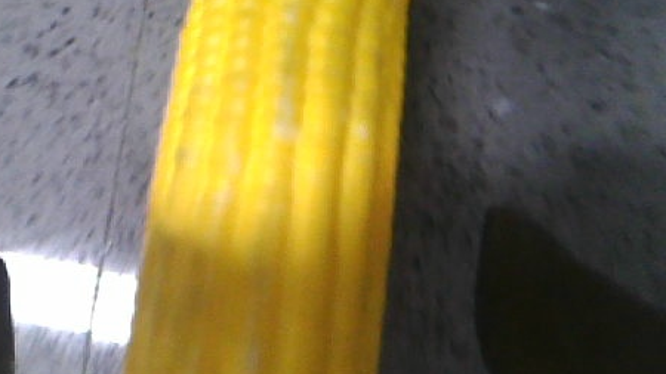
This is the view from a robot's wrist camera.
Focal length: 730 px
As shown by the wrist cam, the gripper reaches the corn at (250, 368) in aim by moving down.
